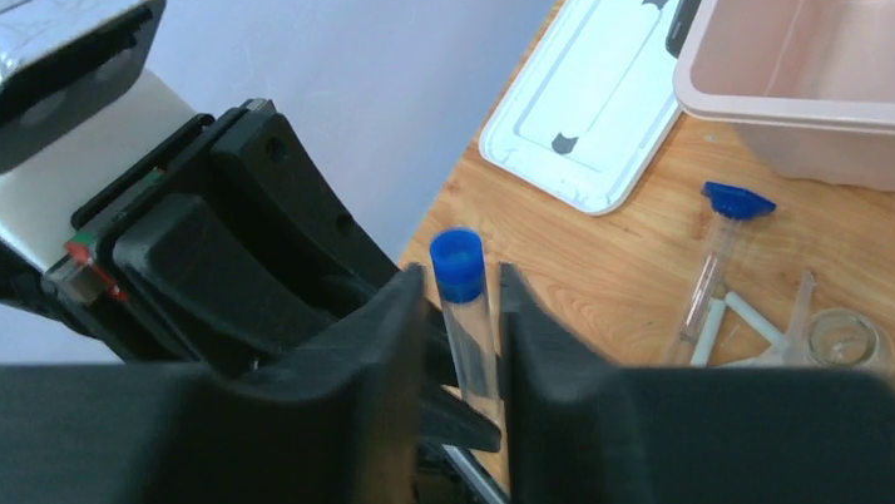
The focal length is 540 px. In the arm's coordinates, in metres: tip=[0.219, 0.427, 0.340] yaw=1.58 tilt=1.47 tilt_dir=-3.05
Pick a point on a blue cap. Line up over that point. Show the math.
Blue cap: pixel (456, 258)
Where the gripper would land: (462, 279)
Gap right in the picture ≈ 0.004 m
Gap up in the picture ≈ 0.002 m
Picture right, in the arm's axes = (cos(yaw), sin(yaw)) = (cos(1.58), sin(1.58)) = (-0.009, 1.000)
Picture up, in the arm's axes = (-sin(yaw), cos(yaw)) = (-1.000, -0.009)
Move = gap right × picture right + gap up × picture up = 0.004 × (-0.009, 1.000) + 0.002 × (-1.000, -0.009) = (-0.002, 0.004) m
New position = tip + move = (0.219, 0.427) + (-0.002, 0.004) = (0.217, 0.431) m
Length of the move = √((-0.002)² + 0.004²) = 0.004 m
Already lined up (within 0.02 m)? 0.004 < 0.02, so yes
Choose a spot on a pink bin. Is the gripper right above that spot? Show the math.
Pink bin: pixel (853, 49)
Where the gripper would land: (462, 279)
Gap right in the picture ≈ 0.141 m
Gap up in the picture ≈ 0.273 m
Picture right, in the arm's axes = (cos(yaw), sin(yaw)) = (cos(1.58), sin(1.58)) = (-0.009, 1.000)
Picture up, in the arm's axes = (-sin(yaw), cos(yaw)) = (-1.000, -0.009)
Move = gap right × picture right + gap up × picture up = 0.141 × (-0.009, 1.000) + 0.273 × (-1.000, -0.009) = (-0.274, 0.139) m
New position = tip + move = (0.219, 0.427) + (-0.274, 0.139) = (-0.055, 0.566) m
Length of the move = √((-0.274)² + 0.139²) = 0.307 m
Lined up (within 0.02 m)? 0.307 ≥ 0.02, so no
